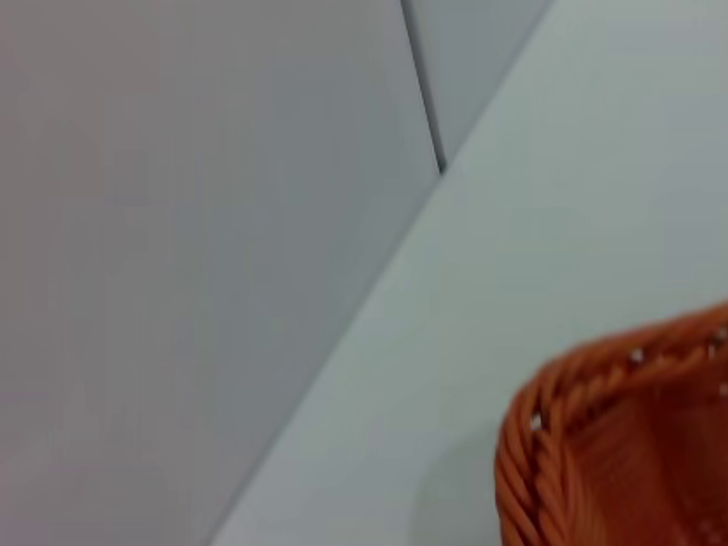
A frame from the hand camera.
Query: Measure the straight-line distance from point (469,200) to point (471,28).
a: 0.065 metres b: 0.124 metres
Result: a
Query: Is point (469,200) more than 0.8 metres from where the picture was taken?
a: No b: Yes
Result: a
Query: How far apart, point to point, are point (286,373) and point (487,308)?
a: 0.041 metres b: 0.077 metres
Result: b
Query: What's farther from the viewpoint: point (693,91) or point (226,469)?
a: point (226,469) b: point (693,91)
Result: b
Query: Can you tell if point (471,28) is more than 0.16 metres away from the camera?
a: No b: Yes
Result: b
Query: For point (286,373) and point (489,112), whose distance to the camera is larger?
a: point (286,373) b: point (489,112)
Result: b
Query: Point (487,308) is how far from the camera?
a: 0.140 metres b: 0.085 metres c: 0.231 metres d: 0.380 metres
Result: d
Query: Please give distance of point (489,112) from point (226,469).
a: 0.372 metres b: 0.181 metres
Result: b
